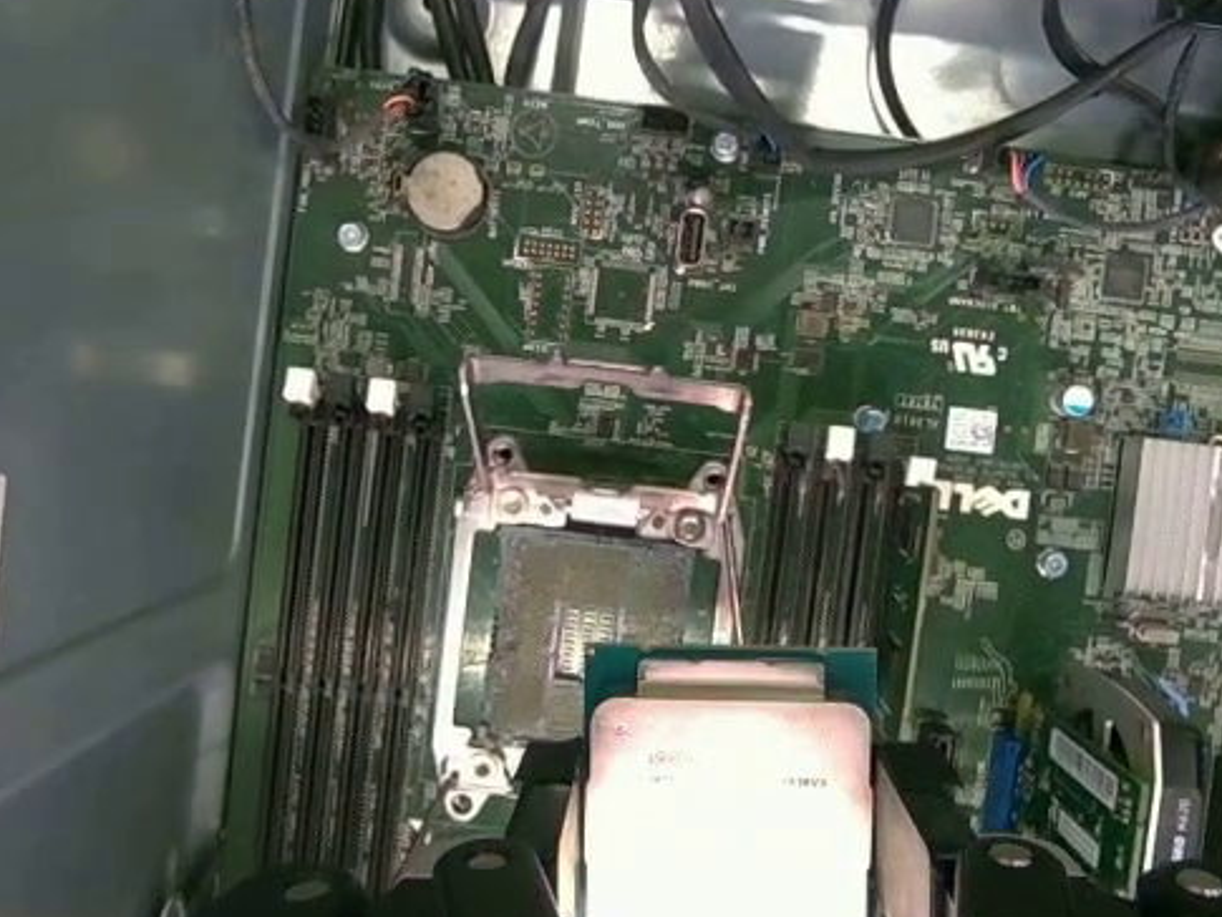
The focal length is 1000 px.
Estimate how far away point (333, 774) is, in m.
0.266
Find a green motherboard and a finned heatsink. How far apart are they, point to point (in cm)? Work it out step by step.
Green motherboard: at (1054, 338), depth ≈ 26.7 cm
Finned heatsink: at (1210, 517), depth ≈ 25.6 cm
Gap in the image plane ≈ 5.9 cm
Depth gap = 26.7 − 25.6 = 1.1 cm
Total distance = √(gap in the image plane² + depth gap²) = √(5.9² + 1.1²) = 6.0 cm
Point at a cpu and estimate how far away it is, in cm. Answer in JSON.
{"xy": [726, 825], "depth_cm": 14.5}
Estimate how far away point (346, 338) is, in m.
0.265
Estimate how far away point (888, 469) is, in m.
0.256
